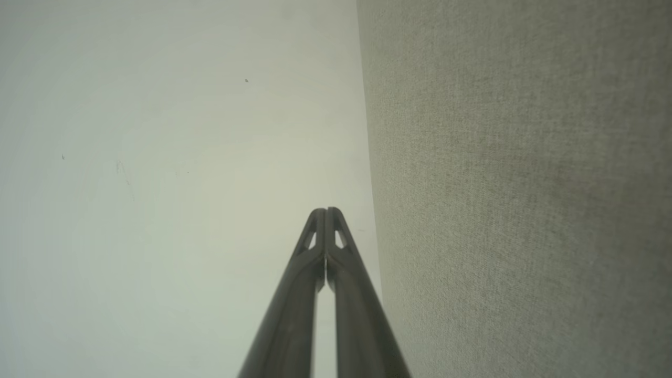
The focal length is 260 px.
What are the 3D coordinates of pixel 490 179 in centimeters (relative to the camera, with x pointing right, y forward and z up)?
(8.9, 14.6, 0.5)

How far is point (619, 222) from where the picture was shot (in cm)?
8.7

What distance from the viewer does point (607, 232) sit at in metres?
0.091

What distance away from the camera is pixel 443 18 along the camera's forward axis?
170 mm

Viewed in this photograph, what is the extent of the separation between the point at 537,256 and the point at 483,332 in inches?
3.07

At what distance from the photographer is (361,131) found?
21.90 inches

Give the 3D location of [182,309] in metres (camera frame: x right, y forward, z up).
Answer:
(-0.388, 0.650, -0.310)

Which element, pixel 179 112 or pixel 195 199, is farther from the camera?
pixel 195 199

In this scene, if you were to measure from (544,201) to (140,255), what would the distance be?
2.411 feet

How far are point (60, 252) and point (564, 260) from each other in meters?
0.854

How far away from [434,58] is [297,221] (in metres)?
0.484

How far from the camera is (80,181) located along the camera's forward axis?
515mm

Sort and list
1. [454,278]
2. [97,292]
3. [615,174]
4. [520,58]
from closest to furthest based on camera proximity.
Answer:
[615,174] → [520,58] → [454,278] → [97,292]

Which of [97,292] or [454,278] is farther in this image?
[97,292]

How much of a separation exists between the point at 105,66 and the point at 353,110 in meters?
0.473

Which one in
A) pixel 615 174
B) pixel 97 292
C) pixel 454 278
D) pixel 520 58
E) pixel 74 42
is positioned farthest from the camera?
pixel 97 292

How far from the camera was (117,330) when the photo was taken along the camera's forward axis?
0.647m

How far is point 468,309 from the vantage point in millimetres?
181

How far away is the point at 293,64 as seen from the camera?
1.627ft

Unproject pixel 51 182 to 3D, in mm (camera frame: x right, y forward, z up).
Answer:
(-587, 508, 13)

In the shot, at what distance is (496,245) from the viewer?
0.148 m

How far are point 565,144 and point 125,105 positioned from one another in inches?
25.10
